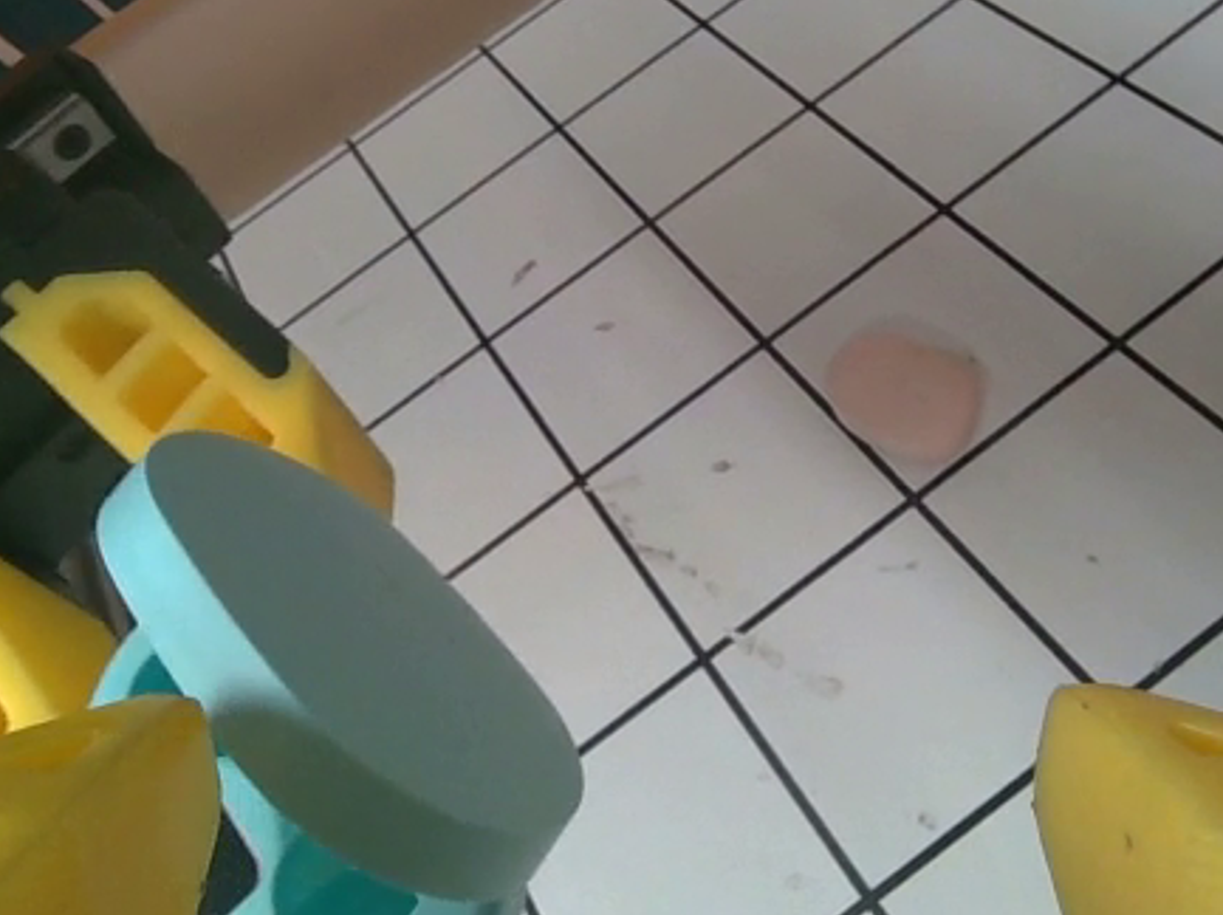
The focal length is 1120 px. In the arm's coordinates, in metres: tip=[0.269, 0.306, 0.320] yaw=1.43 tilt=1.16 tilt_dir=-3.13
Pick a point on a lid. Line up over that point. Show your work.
Lid: at (360, 693)
Spot straight below the gripper: below the picture
Offset right in the picture ≈ -0.023 m
Offset up in the picture ≈ 0.006 m
Picture right, in the arm's axes = (cos(yaw), sin(yaw)) = (cos(1.43), sin(1.43)) = (0.140, 0.990)
Picture up, in the arm's axes = (-sin(yaw), cos(yaw)) = (-0.990, 0.140)
Move = offset right × picture right + offset up × picture up = -0.023 × (0.140, 0.990) + 0.006 × (-0.990, 0.140) = (-0.009, -0.022) m
New position = tip + move = (0.269, 0.306) + (-0.009, -0.022) = (0.260, 0.284) m
Length of the move = √((-0.009)² + (-0.022)²) = 0.024 m
Already lined up (within 0.02 m)? 0.024 ≥ 0.02, so no
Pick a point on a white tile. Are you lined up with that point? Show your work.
White tile: at (687, 876)
Spot straight below the gripper: below the picture
Offset right in the picture ≈ -0.082 m
Offset up in the picture ≈ 0.063 m
Picture right, in the arm's axes = (cos(yaw), sin(yaw)) = (cos(1.43), sin(1.43)) = (0.140, 0.990)
Picture up, in the arm's axes = (-sin(yaw), cos(yaw)) = (-0.990, 0.140)
Move = offset right × picture right + offset up × picture up = -0.082 × (0.140, 0.990) + 0.063 × (-0.990, 0.140) = (-0.074, -0.072) m
New position = tip + move = (0.269, 0.306) + (-0.074, -0.072) = (0.195, 0.234) m
Length of the move = √((-0.074)² + (-0.072)²) = 0.103 m
Lined up (within 0.02 m)? 0.103 ≥ 0.02, so no
